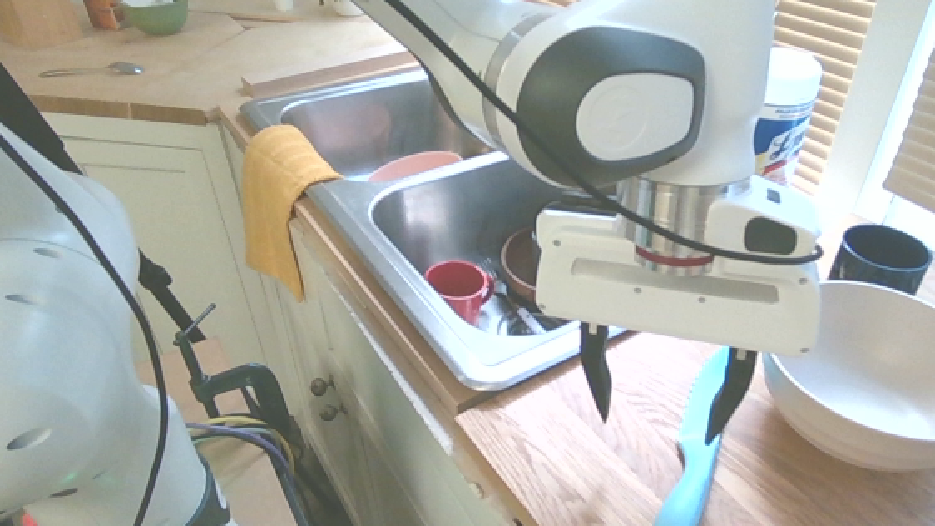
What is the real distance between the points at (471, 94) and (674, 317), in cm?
20.9
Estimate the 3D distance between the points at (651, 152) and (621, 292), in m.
0.143
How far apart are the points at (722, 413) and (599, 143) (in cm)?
25.5
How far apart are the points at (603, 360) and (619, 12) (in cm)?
26.5
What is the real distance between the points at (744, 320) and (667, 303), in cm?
5.2
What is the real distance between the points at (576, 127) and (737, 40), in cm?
11.0
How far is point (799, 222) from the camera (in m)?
0.403
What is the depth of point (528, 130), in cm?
34.3
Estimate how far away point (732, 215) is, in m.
0.403
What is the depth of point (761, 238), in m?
0.407
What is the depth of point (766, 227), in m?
0.402
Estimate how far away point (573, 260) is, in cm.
48.1
